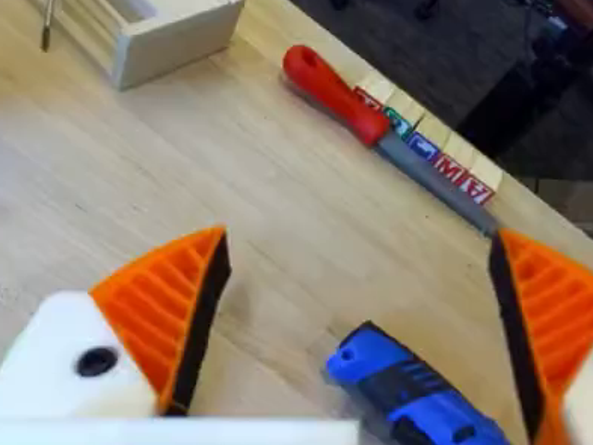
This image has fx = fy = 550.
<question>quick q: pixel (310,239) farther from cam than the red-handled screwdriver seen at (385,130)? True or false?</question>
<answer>False.</answer>
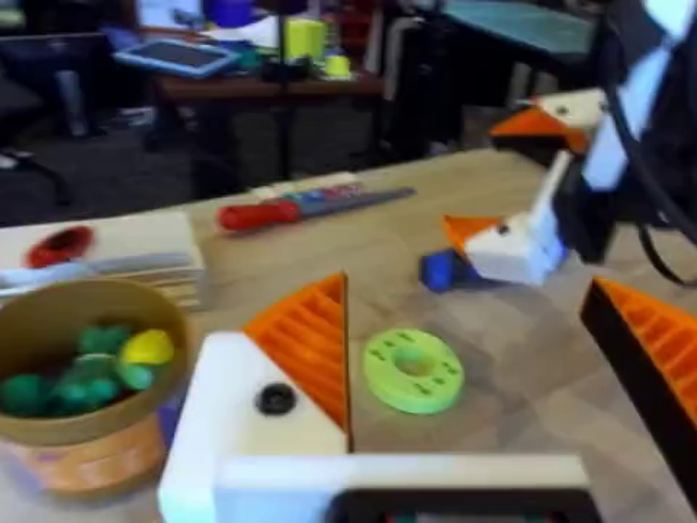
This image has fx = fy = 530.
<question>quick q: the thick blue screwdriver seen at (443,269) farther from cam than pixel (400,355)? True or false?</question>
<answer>True.</answer>
